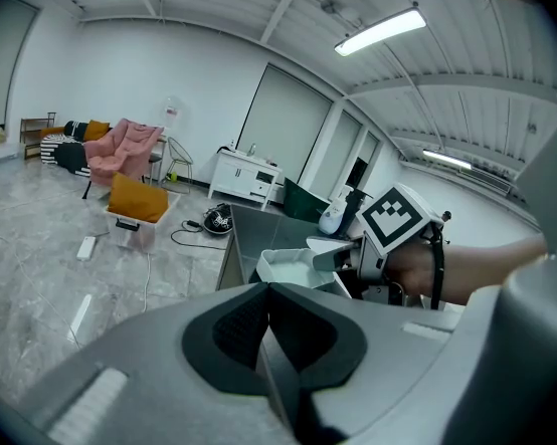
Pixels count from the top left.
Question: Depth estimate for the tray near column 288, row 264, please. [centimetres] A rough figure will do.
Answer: 26cm or so.

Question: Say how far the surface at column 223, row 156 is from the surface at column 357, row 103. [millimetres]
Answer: The distance is about 2953mm.

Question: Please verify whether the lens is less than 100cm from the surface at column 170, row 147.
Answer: No.

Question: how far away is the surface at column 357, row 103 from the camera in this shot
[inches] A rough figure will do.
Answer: It's 98in away.

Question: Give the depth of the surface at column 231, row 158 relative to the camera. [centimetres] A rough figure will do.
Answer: Depth: 203cm.

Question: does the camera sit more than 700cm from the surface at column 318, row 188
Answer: No.

